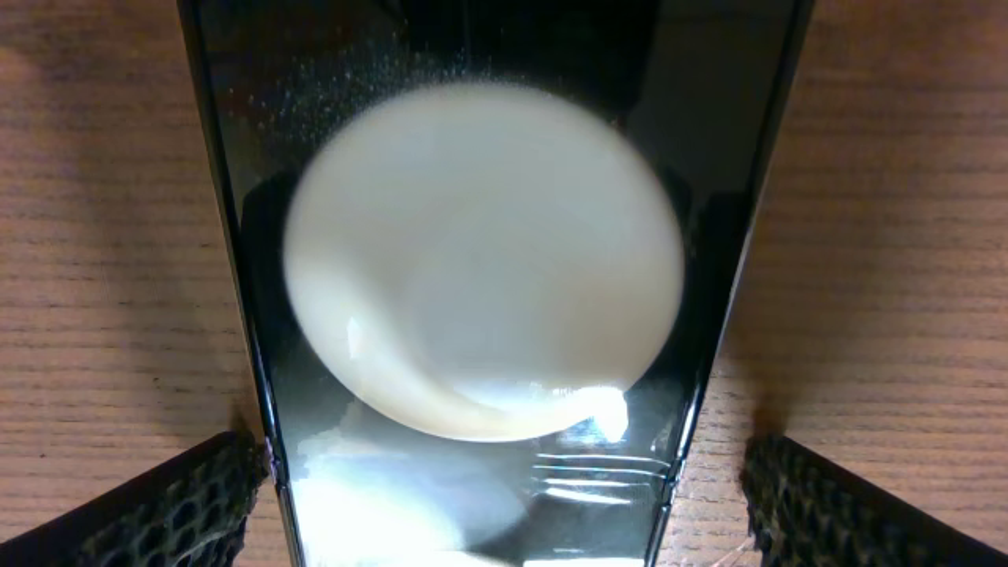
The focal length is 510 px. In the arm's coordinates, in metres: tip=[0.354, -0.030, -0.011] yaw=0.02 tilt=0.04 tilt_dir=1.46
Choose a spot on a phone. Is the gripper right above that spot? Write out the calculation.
Phone: at (400, 495)
Going straight down, the gripper lands at: (502, 465)
Gap right in the image ≈ -0.018 m
Gap up in the image ≈ -0.002 m
Image right, in the arm's axes = (cos(yaw), sin(yaw)) = (cos(0.02), sin(0.02)) = (1.000, 0.020)
Image up, in the arm's axes = (-sin(yaw), cos(yaw)) = (-0.020, 1.000)
Move = gap right × image right + gap up × image up = -0.018 × (1.000, 0.020) + (-0.002) × (-0.020, 1.000) = (-0.018, -0.002) m
Target = tip + move = (0.354, -0.030) + (-0.018, -0.002) = (0.336, -0.032) m
Length of the move = √((-0.018)² + (-0.002)²) = 0.018 m
Lined up (within 0.02 m)? 0.018 < 0.02, so yes
